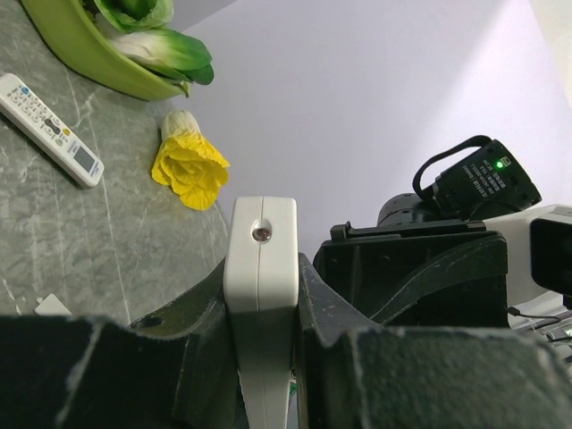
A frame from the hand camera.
Can you see whether point (45,70) or point (323,166) is farther from the camera?
Point (323,166) lies farther out.
How far back from the lens is point (172,135)?
Roughly 25 inches from the viewpoint.
I'd like to know the distance between point (460,114) and point (333,165).
Looks like 13 inches.
